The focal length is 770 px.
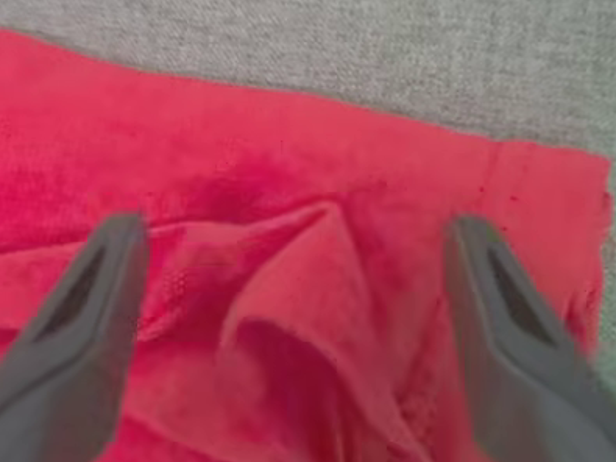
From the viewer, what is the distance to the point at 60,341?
83 mm

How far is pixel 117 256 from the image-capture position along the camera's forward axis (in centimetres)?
9.5

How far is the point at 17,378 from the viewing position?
0.08 m

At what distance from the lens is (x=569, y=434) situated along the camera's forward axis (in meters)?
0.08

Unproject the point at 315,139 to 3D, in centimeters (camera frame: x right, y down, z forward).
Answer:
(0.1, -1.7, 14.0)

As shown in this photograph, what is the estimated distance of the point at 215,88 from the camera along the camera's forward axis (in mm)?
146

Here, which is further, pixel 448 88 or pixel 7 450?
pixel 448 88

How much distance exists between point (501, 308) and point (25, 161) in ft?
0.33

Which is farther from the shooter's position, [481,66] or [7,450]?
[481,66]

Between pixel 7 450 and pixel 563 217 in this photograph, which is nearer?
pixel 7 450

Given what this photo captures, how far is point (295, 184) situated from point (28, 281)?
54mm

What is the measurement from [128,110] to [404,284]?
0.06 m

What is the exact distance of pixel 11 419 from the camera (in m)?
0.07

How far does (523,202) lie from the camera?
13.5cm

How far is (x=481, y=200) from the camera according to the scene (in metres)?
0.14

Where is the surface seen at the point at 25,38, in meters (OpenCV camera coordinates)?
(-0.059, -0.040, 0.155)

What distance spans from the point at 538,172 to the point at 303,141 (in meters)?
0.04

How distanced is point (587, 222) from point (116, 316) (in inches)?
3.33

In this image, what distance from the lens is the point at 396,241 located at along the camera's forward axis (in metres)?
0.14

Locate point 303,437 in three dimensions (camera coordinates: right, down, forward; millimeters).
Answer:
(-1, 32, 128)

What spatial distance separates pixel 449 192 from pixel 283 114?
3.4cm
